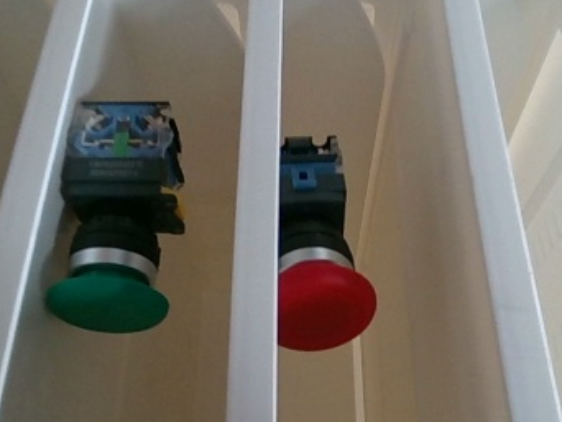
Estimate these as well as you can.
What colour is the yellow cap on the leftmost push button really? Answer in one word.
Green
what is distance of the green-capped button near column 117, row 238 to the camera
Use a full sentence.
From where the picture was taken, the green-capped button near column 117, row 238 is about 20.0 cm away.
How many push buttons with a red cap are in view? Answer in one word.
One
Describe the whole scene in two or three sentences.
Two push buttons with wide rounded caps, one green on the left and one red on the right, lie between pale dividers. Each has a silver-coloured ring and a dark body with blue parts. A white divider runs between them and partly hides the red one.
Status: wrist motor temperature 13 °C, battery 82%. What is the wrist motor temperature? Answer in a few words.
13 °C
